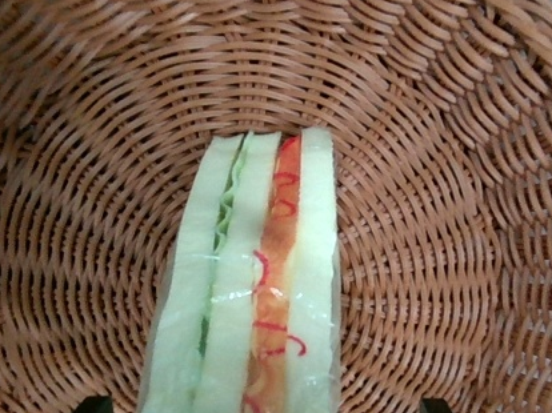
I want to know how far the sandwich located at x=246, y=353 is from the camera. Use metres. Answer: about 0.138 m
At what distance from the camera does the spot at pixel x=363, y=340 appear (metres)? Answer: about 0.214 m
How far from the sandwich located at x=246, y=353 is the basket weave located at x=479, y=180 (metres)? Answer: about 0.129 m
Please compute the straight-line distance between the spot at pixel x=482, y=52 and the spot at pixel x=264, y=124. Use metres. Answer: about 0.086 m
